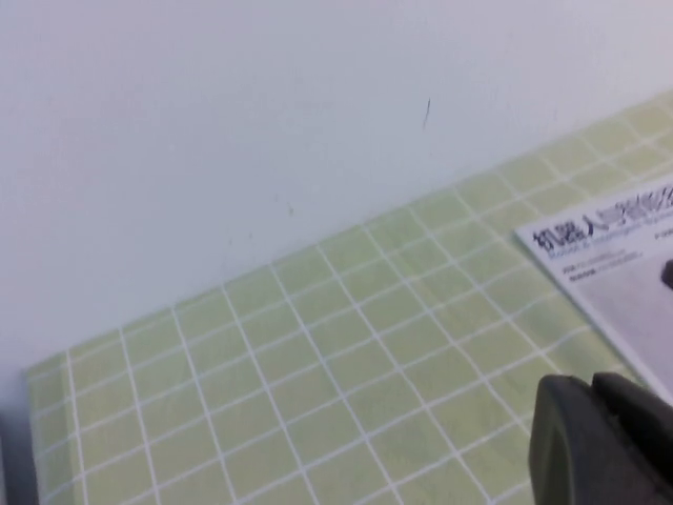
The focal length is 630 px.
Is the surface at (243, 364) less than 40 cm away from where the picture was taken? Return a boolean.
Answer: false
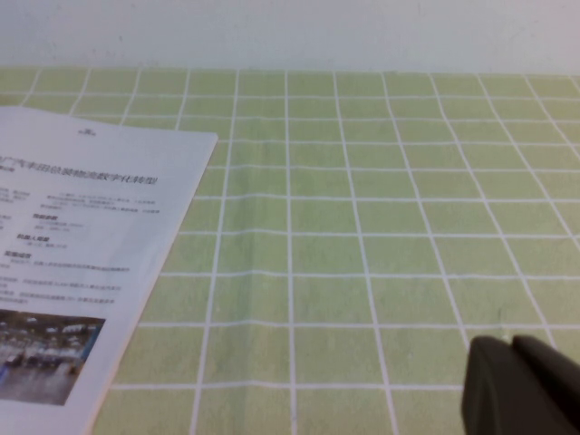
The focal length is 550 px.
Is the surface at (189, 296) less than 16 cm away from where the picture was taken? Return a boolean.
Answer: false
